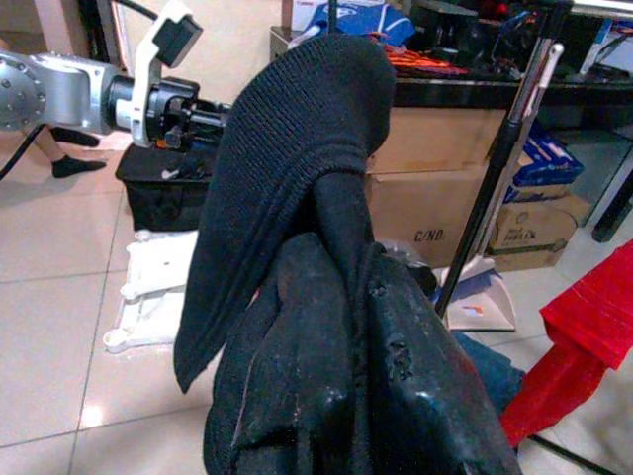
Depth-wise, which is further back, the spot at pixel 316,269 or the spot at pixel 250,184? Tell me briefly.
Looks like the spot at pixel 250,184.
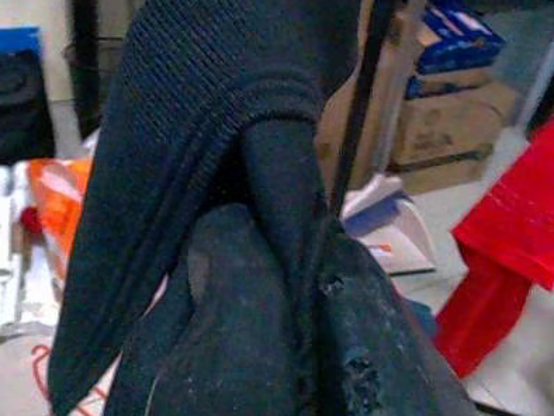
Depth-wise, which is further back, the spot at pixel 11,266 or the spot at pixel 281,0? Tell me briefly.
Looks like the spot at pixel 11,266.
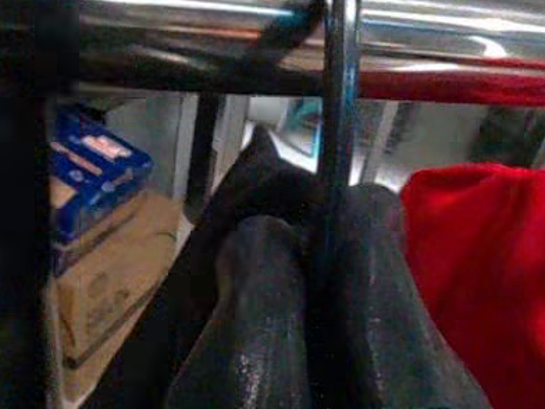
Depth-wise, which is further back, the spot at pixel 234,242 or the spot at pixel 438,352? Tell me briefly.
Looks like the spot at pixel 234,242.
